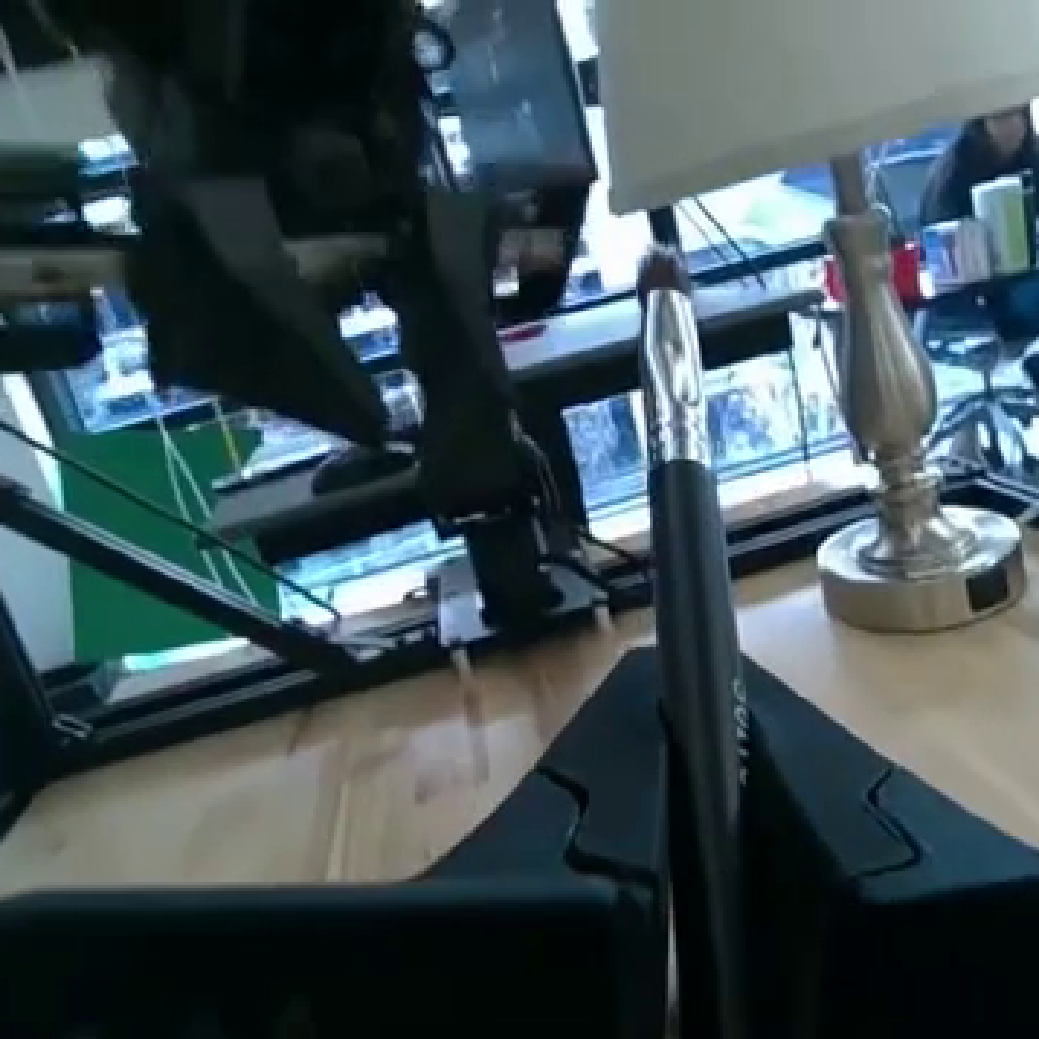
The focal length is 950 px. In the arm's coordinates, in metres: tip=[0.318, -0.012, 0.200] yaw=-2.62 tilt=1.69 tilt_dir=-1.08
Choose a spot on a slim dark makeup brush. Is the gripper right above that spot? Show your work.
Slim dark makeup brush: pixel (674, 552)
Where the gripper would land: (698, 685)
Offset right in the image ~ 0.001 m
Offset up in the image ~ -0.010 m (measured in the arm's xy plane; from this camera angle, the point appears above the landing spot)
Image right, in the arm's axes = (cos(yaw), sin(yaw)) = (cos(-2.62), sin(-2.62)) = (-0.867, -0.498)
Image up, in the arm's axes = (-sin(yaw), cos(yaw)) = (0.498, -0.867)
Move = offset right * image right + offset up * image up = 0.001 * (-0.867, -0.498) + (-0.010) * (0.498, -0.867) = (-0.006, 0.008) m
Goal = tip + move = (0.318, -0.012) + (-0.006, 0.008) = (0.312, -0.004) m
Distance to move = sqrt((-0.006)**2 + 0.008**2) = 0.010 m
Lined up (within 0.02 m)? 0.010 < 0.02, so yes
